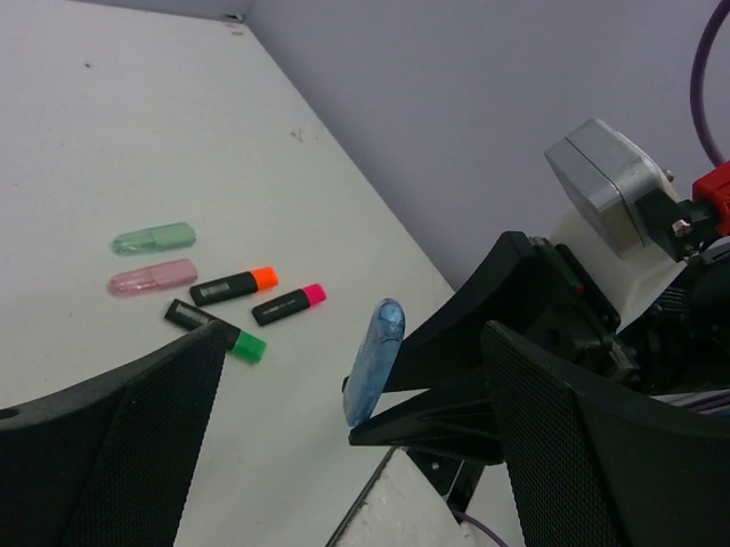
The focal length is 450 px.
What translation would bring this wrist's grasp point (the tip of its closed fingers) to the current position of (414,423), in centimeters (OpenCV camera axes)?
(2.9, 4.7, 6.7)

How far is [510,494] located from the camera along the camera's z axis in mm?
625

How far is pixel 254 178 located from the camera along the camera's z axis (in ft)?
2.048

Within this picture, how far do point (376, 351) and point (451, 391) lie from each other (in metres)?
0.046

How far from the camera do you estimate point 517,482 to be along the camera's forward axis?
117mm

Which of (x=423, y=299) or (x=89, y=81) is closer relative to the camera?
(x=89, y=81)

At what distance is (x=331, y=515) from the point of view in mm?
439

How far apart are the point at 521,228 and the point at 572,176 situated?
0.634 m

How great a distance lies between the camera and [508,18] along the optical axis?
666 mm

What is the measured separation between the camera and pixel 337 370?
54.2 centimetres

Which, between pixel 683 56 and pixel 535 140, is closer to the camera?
pixel 683 56

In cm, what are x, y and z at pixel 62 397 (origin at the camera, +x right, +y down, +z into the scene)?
(-6.2, 2.4, 8.8)

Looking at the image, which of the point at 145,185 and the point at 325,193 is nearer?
the point at 145,185

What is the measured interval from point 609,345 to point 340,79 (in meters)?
0.776

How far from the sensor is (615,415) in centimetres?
7.2

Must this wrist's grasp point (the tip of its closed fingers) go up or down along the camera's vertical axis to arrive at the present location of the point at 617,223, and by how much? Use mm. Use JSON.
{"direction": "up", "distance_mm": 43}

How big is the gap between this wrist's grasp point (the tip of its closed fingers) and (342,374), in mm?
409

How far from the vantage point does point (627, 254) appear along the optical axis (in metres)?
0.166

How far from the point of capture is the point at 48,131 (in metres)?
0.454

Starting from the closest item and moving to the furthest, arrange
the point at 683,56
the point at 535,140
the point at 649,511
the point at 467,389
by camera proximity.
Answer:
the point at 649,511, the point at 467,389, the point at 683,56, the point at 535,140

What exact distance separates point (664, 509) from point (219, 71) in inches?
30.93

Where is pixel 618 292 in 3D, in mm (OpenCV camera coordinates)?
(101, 6, 180)

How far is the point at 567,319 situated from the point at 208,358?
135 millimetres

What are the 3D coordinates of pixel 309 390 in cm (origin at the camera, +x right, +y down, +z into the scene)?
(-7.0, 12.8, 50.1)

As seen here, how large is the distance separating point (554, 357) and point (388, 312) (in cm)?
7.8

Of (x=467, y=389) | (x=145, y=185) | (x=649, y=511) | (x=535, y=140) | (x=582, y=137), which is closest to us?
(x=649, y=511)

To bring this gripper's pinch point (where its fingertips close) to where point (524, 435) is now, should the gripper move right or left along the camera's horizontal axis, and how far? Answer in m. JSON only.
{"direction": "right", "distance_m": 0.046}
